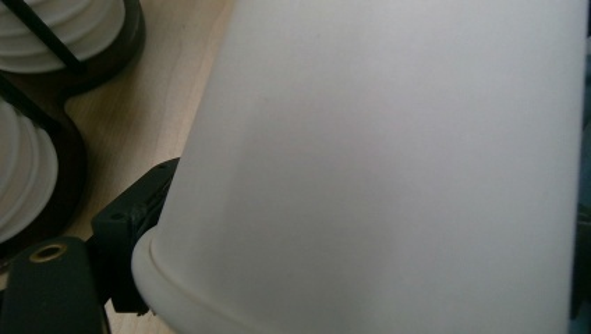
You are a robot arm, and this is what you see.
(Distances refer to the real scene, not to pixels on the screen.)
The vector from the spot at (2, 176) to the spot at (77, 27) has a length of 0.084 m.
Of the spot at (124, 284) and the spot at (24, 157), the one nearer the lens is the spot at (124, 284).
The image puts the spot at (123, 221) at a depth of 0.064 m.
